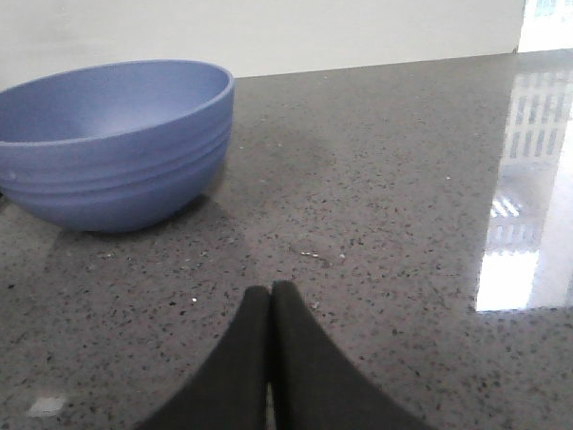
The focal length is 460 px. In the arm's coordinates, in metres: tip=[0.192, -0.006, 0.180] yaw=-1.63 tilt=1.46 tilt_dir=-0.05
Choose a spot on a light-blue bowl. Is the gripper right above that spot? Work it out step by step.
Light-blue bowl: pixel (103, 140)
Spot straight below the gripper: below the image
Error right in the image ~ -0.070 m
Error up in the image ~ 0.102 m
Image right, in the arm's axes = (cos(yaw), sin(yaw)) = (cos(-1.63), sin(-1.63)) = (-0.059, -0.998)
Image up, in the arm's axes = (-sin(yaw), cos(yaw)) = (0.998, -0.059)
Move = error right * image right + error up * image up = -0.070 * (-0.059, -0.998) + 0.102 * (0.998, -0.059) = (0.106, 0.064) m
Target = tip + move = (0.192, -0.006) + (0.106, 0.064) = (0.298, 0.058) m
Distance to move = sqrt(0.106**2 + 0.064**2) = 0.124 m
Lined up (within 0.02 m)? 0.124 >= 0.02, so no
